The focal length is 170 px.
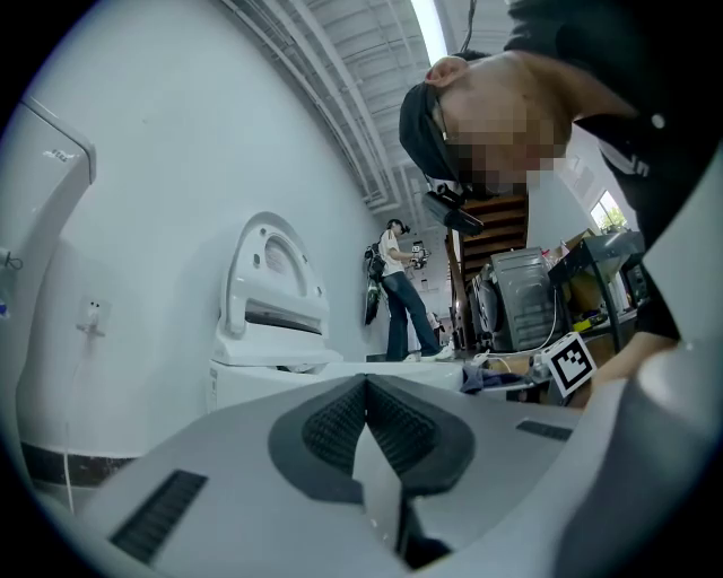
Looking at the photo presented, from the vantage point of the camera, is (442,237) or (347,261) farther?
(442,237)

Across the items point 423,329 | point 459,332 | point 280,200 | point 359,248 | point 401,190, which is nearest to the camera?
point 280,200

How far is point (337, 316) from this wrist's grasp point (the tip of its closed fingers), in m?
1.108

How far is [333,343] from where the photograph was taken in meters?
1.094

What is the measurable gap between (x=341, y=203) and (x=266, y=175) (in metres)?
0.963

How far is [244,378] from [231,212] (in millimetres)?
639

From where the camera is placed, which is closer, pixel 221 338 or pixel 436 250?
pixel 221 338

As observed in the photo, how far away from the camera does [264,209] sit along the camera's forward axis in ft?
2.342

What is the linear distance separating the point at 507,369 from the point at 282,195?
1.781m

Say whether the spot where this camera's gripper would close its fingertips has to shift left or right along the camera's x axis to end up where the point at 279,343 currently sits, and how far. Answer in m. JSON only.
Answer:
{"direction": "left", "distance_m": 0.223}

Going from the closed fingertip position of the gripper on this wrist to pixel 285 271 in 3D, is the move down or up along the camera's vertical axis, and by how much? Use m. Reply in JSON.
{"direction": "up", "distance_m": 0.135}

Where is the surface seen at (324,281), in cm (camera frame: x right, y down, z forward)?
(-24.4, -6.4, 112.6)

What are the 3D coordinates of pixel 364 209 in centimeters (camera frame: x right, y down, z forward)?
(4.4, -116.1, 227.5)

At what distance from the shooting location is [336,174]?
156.8 centimetres

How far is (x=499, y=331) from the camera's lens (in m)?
1.249

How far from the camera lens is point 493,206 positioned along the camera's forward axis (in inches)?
82.97

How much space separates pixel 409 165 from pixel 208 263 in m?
2.345

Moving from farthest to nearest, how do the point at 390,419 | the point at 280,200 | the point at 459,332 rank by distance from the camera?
the point at 459,332 > the point at 280,200 > the point at 390,419

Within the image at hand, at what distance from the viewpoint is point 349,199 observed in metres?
1.809

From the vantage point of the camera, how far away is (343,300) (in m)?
1.335

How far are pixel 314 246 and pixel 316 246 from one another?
0.025m

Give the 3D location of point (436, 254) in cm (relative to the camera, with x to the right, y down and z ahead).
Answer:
(185.2, -90.2, 393.9)

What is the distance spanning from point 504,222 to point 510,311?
210.2 centimetres

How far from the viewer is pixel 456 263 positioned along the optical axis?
3132 millimetres

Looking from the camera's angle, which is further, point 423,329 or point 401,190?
point 401,190

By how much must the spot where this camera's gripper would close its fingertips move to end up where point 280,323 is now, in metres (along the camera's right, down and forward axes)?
(-0.238, 0.039, 0.347)

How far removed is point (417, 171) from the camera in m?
1.954
